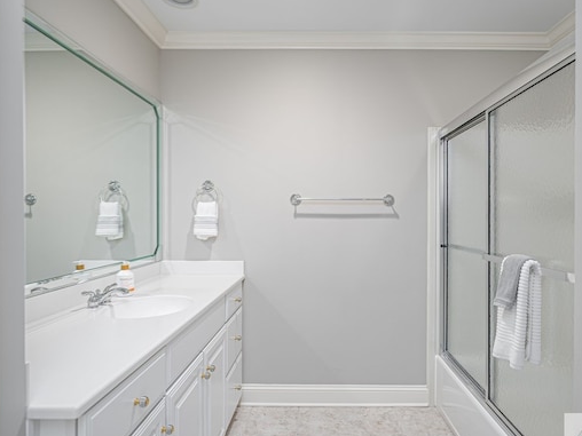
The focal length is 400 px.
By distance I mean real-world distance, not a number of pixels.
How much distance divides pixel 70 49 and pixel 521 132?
1.91 metres

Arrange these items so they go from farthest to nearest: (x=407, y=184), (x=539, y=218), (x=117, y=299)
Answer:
(x=407, y=184) > (x=117, y=299) > (x=539, y=218)

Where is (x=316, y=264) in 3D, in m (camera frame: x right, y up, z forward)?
(0.17, -0.31, 2.62)

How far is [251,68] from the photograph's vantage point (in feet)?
8.64

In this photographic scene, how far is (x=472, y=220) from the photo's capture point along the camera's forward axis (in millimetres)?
2078

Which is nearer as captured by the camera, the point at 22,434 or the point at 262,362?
the point at 22,434

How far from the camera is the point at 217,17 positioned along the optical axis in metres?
2.40

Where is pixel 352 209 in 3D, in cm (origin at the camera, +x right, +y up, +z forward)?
(41, 5, 260)

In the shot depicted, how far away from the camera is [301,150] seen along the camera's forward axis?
8.56 ft

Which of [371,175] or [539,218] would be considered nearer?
[539,218]

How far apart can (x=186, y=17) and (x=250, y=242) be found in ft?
4.66

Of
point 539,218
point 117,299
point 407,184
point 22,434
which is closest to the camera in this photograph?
point 22,434

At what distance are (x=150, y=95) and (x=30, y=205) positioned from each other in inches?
47.6

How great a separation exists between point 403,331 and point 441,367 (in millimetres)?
314

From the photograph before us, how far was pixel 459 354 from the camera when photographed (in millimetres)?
2261

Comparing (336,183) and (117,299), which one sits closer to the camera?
(117,299)

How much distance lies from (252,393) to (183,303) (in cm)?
105

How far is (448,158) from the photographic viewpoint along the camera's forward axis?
8.08 ft

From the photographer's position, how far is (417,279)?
2.58 meters

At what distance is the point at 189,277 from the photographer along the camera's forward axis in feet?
8.38

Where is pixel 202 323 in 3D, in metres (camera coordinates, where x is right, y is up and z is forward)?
(-0.38, -0.45, 1.72)

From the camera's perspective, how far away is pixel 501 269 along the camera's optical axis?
64.2 inches

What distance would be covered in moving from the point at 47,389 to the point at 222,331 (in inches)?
46.4
